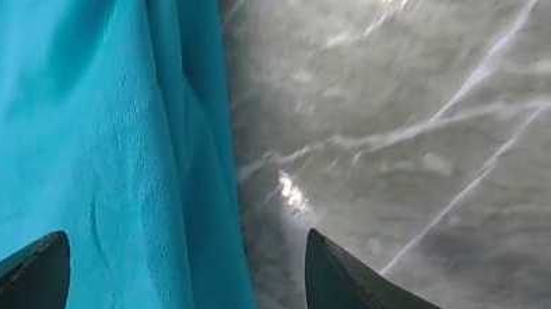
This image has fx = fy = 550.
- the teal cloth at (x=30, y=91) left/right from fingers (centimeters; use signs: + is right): -5.7
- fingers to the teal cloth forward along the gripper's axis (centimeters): 6.7
